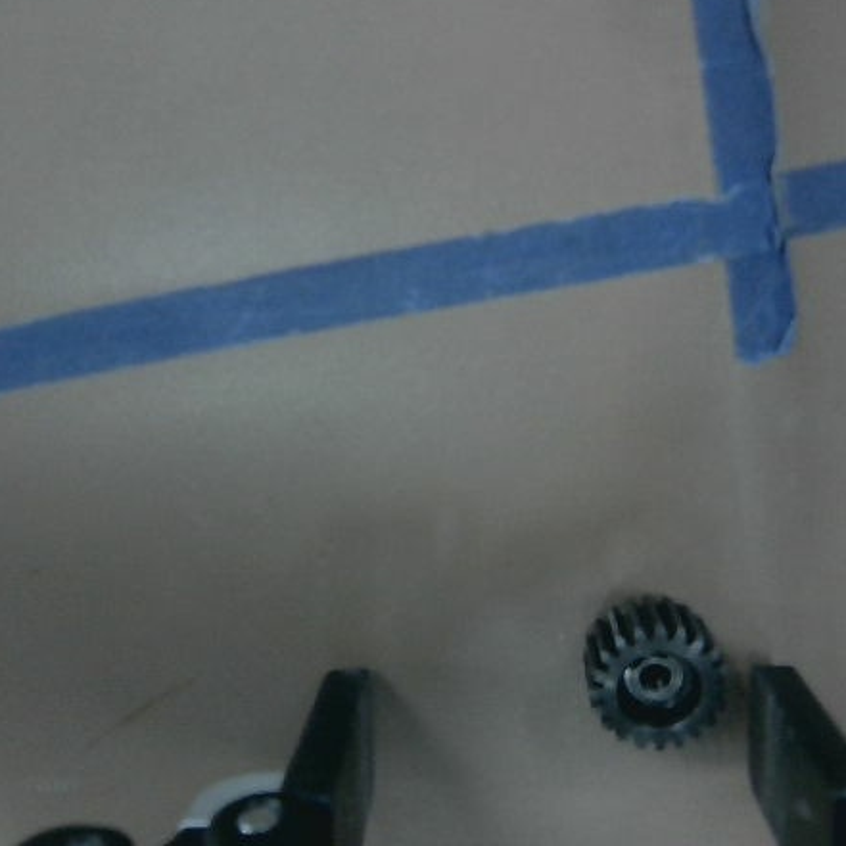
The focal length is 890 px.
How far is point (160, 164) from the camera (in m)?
0.131
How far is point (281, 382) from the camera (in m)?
0.139
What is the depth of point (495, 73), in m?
0.129
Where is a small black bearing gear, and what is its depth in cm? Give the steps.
Pixel: (657, 672)
Opposite edges: (655, 597), (655, 745)
Apparent size = 745 - 597 = 148 px
True size ≈ 2.3 cm
Depth = focal length * true size / apparent size = 890 * 2.3 / 148 = 13.8 cm
